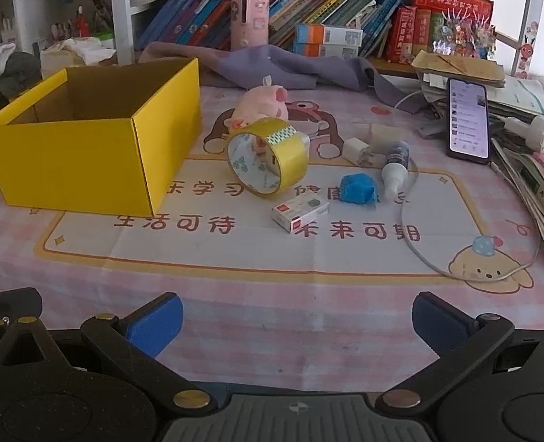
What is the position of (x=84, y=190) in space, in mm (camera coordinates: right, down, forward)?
(-206, -32, 353)

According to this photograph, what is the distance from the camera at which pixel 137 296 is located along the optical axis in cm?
30.2

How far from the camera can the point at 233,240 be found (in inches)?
13.77

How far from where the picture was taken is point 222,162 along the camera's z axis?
458 millimetres

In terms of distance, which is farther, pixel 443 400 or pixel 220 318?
pixel 220 318

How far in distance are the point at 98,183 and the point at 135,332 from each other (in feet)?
0.974

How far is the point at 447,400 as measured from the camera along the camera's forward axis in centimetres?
5.3

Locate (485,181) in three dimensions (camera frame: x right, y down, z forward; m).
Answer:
(0.306, -0.056, 0.445)

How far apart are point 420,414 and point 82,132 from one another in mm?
348

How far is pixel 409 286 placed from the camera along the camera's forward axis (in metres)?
0.307

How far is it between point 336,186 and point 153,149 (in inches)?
8.47

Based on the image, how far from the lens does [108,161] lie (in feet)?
1.066

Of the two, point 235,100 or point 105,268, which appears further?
point 235,100

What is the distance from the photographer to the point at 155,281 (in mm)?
308

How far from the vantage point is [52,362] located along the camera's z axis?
0.203ft

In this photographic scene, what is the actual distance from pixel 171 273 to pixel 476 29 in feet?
2.638

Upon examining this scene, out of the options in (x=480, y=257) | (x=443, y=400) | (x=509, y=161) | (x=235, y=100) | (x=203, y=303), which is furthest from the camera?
(x=235, y=100)

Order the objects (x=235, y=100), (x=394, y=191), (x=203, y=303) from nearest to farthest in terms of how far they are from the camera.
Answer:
(x=203, y=303) → (x=394, y=191) → (x=235, y=100)

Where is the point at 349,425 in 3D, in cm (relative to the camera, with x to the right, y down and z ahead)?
(1.2, 3.3, 5.1)

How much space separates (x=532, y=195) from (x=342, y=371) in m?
0.353

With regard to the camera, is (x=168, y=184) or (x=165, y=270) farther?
(x=168, y=184)

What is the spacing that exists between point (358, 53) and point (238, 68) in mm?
312

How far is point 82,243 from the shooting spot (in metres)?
0.339
